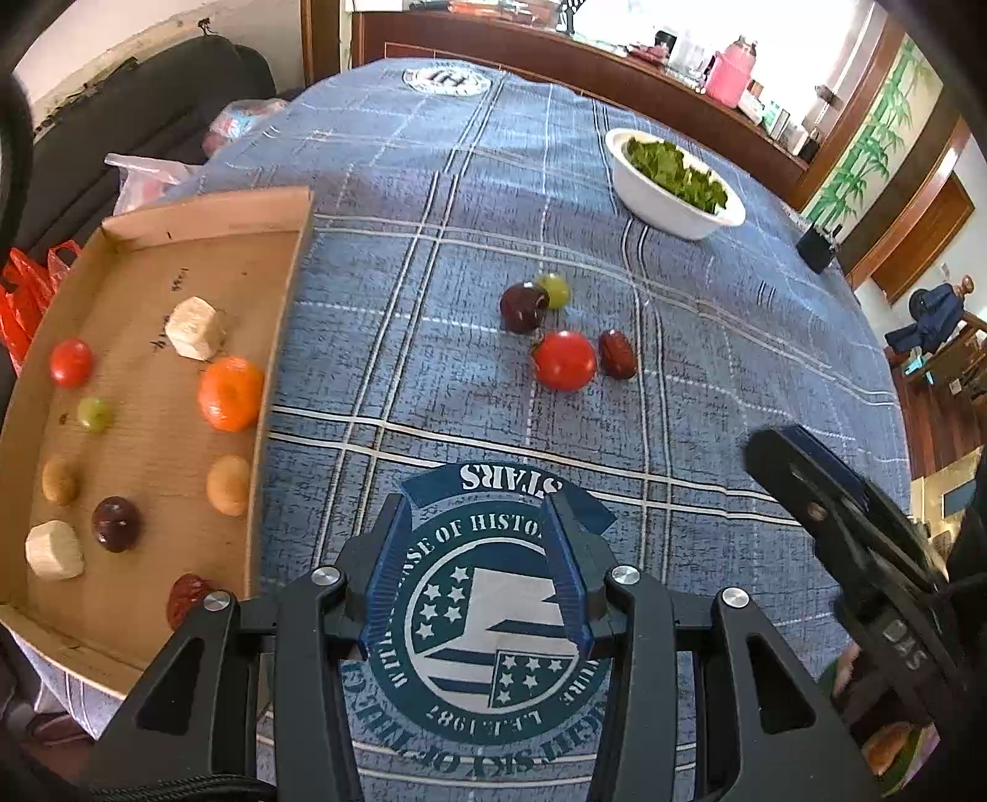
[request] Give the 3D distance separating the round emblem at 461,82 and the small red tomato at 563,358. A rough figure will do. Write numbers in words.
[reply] forty-nine centimetres
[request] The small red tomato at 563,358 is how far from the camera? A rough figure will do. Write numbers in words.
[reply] nineteen centimetres
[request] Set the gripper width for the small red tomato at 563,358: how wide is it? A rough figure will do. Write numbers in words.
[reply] three centimetres
